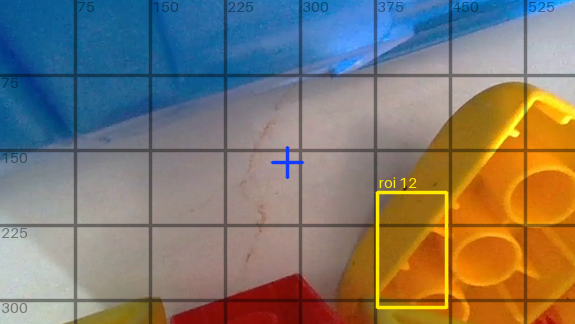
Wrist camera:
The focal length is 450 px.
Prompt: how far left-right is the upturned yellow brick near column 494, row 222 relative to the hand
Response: right by 4 cm

